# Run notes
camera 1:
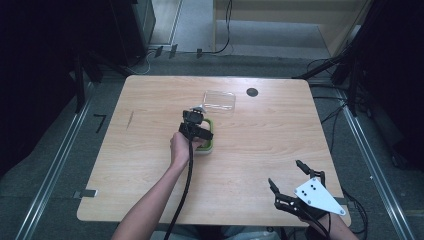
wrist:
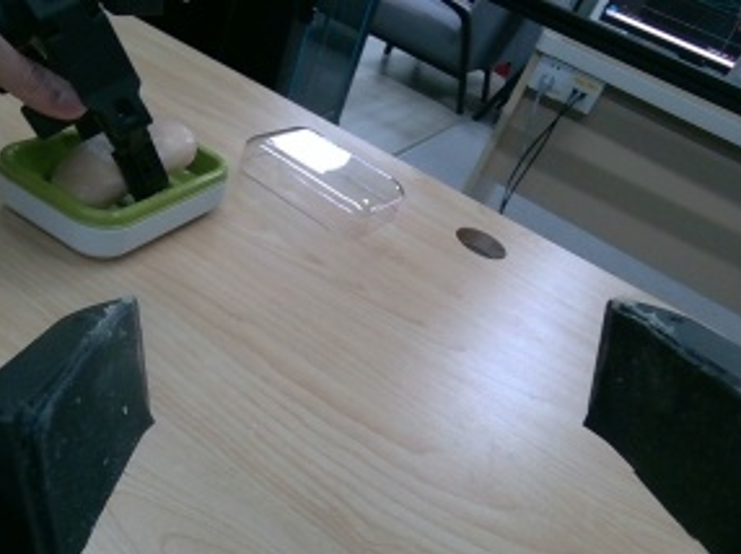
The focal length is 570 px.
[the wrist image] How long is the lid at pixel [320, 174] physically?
about 12.6 centimeters
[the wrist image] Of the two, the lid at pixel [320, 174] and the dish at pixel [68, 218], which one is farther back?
the lid
